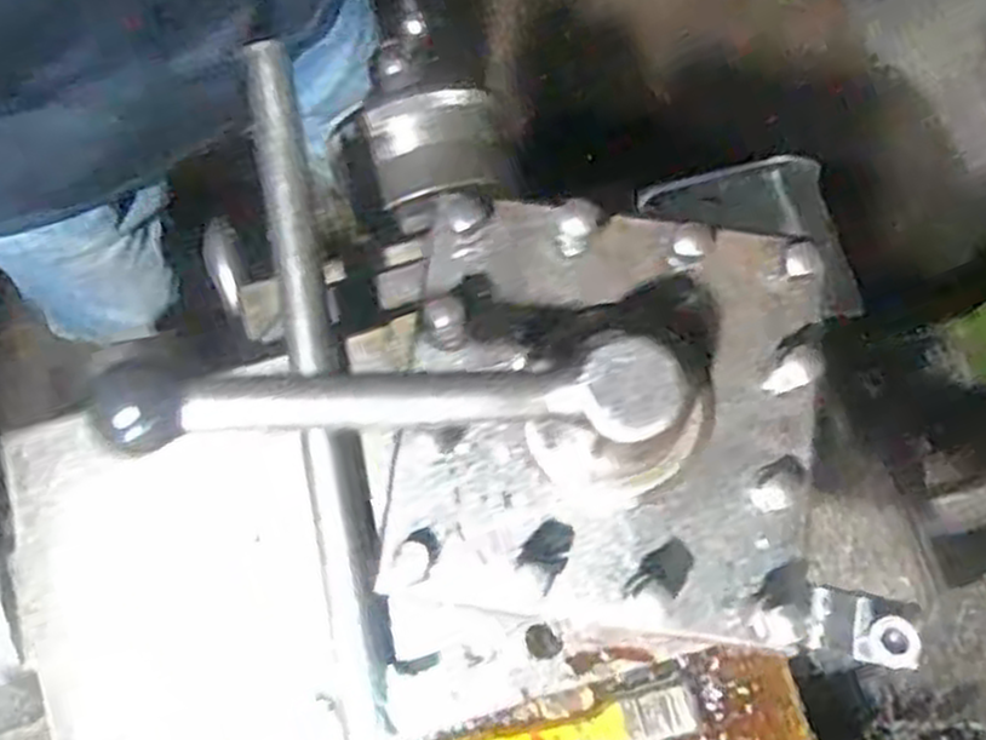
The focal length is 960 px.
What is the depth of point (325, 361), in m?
0.40
